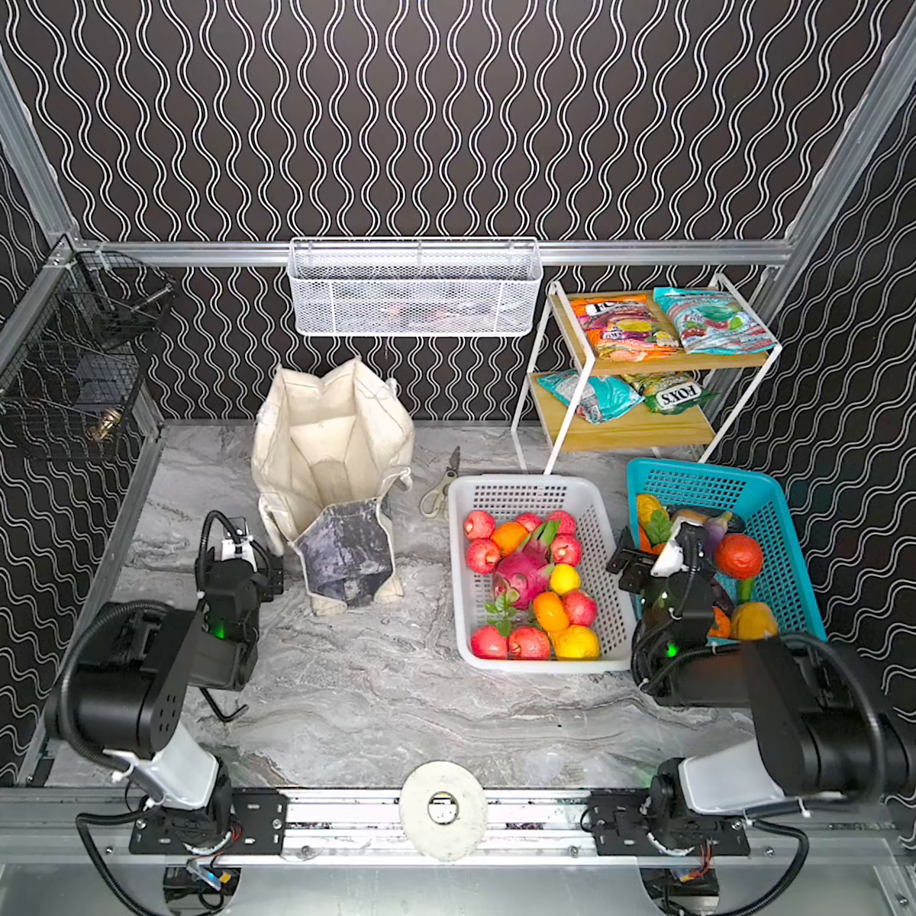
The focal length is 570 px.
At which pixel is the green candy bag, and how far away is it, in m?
(667, 394), 1.019 m
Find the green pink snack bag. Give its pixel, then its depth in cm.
(707, 322), 86.2 cm
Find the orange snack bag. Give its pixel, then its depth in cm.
(620, 329), 84.1 cm
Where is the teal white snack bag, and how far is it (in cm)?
(604, 397), 101.0 cm
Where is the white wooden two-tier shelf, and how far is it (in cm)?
(652, 366), 83.8 cm
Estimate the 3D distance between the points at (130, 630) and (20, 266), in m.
0.63
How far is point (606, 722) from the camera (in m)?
0.85
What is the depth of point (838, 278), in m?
0.88
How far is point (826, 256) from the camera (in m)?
0.90
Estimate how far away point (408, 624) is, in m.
0.94
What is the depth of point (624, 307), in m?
0.88
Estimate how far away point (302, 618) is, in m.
0.95
